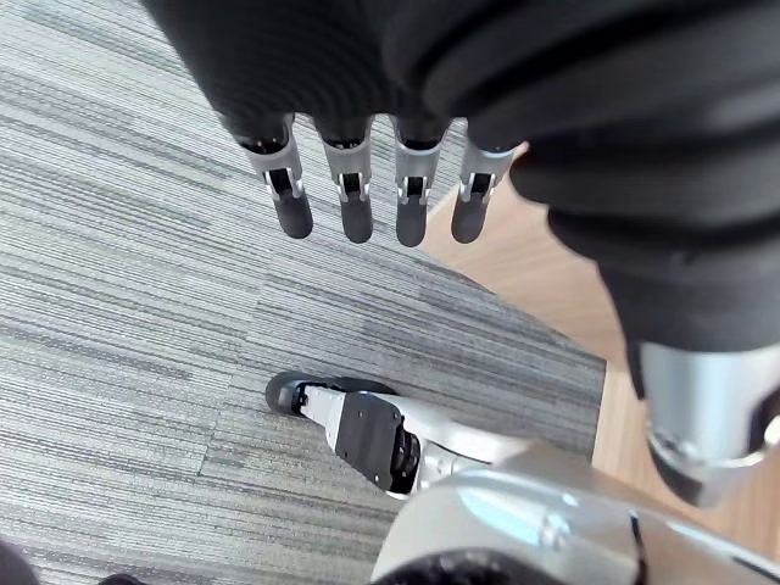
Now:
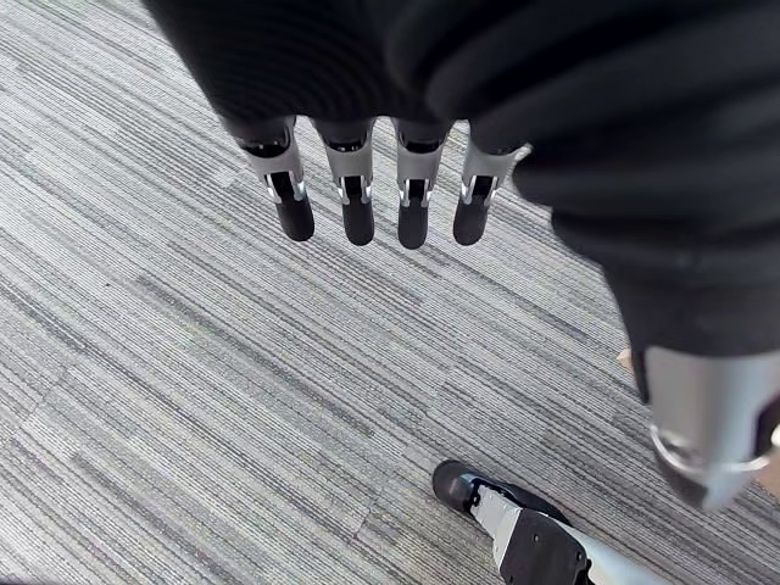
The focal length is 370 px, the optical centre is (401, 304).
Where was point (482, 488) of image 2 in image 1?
[307, 388]
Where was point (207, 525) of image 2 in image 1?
[27, 521]
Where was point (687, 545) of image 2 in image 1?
[490, 379]
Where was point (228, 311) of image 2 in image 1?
out of view
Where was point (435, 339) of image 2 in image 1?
[236, 262]
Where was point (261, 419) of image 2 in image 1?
[49, 399]
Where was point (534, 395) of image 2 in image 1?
[348, 292]
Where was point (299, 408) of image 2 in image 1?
[93, 375]
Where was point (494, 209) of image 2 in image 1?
hidden
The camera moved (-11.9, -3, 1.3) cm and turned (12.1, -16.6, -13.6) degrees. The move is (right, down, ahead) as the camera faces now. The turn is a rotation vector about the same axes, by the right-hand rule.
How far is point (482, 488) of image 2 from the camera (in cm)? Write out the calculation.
Same point in image 1: (307, 388)
Lens distortion: small
Without the rotation = (307, 388) rotated by (-12.1, 16.6, 13.6) degrees = (386, 457)
Shift in x = 386 − 482 = -96 px
Pixels from centre = 386 − 401 = -15 px
Depth = (focal length × move right − pixels from centre × move ahead) ÷ shift = (370 × (-11.9) − (-15) × 1.3) ÷ (-96) = (-4403 − (-19.5)) ÷ (-96) = -4383.5 ÷ (-96) = 45.7 cm
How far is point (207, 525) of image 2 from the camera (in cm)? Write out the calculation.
Same point in image 1: (27, 521)
Lens distortion: too large to triangulate
Depth by eye ≈ 48.4 cm
